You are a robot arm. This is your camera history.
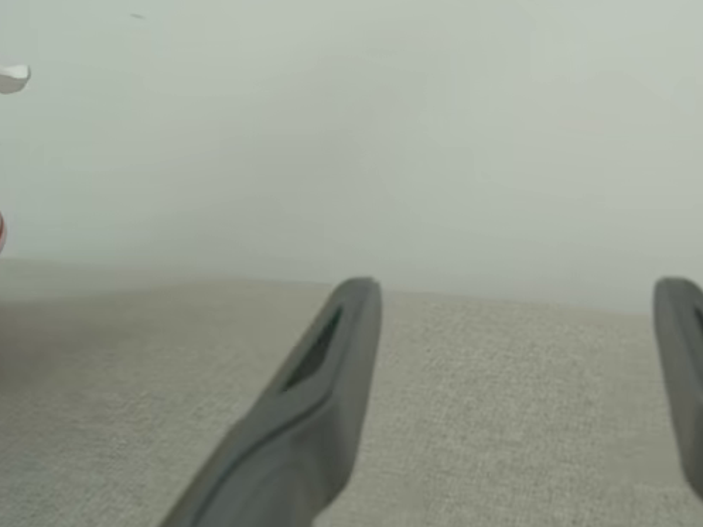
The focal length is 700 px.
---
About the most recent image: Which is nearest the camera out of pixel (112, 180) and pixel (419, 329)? Pixel (419, 329).
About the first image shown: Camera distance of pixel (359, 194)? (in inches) 24.5 inches.
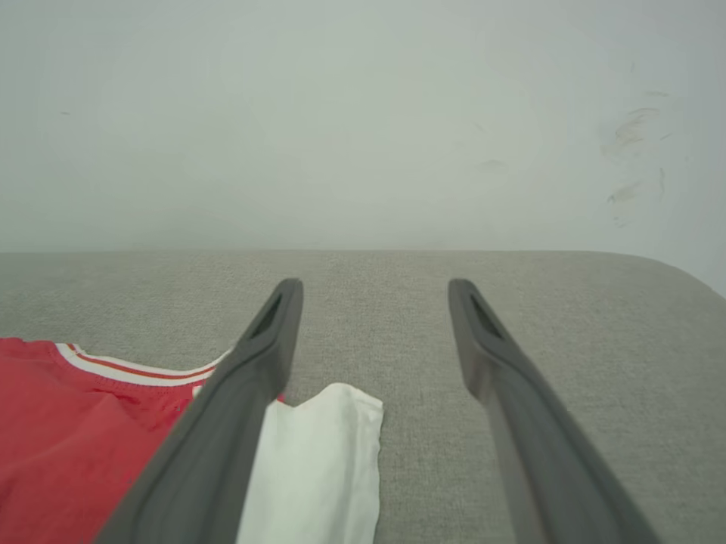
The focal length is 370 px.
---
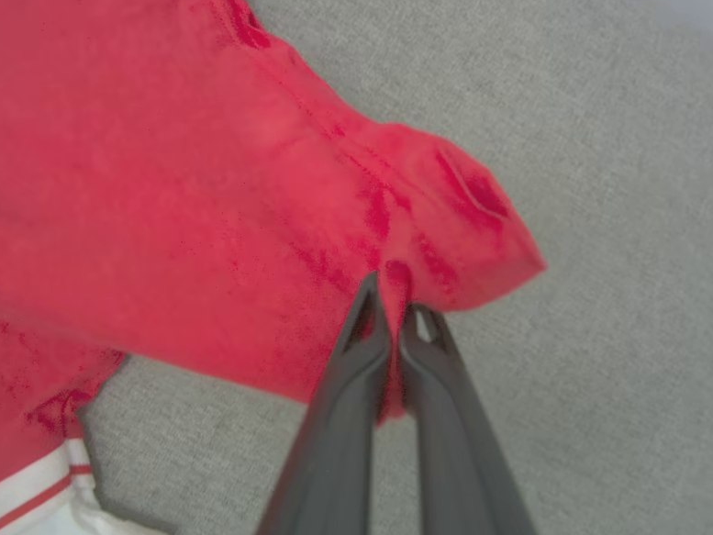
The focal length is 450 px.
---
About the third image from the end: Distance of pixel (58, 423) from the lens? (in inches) 14.1 inches.
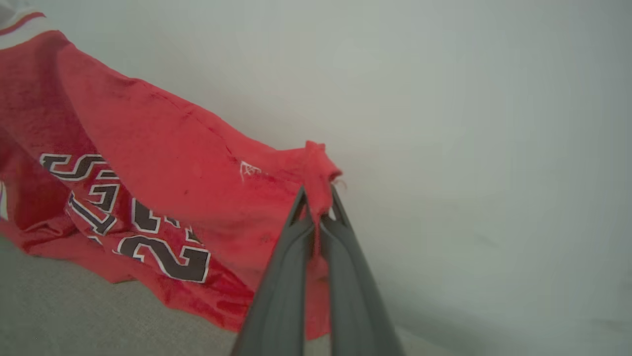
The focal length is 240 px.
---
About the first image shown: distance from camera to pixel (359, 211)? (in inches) 24.8 inches.
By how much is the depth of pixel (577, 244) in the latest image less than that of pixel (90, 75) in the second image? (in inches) 10.5 inches.
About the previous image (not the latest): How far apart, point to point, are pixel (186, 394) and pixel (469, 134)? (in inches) 6.7 inches.
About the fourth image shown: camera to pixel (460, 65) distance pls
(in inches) 8.4 inches.
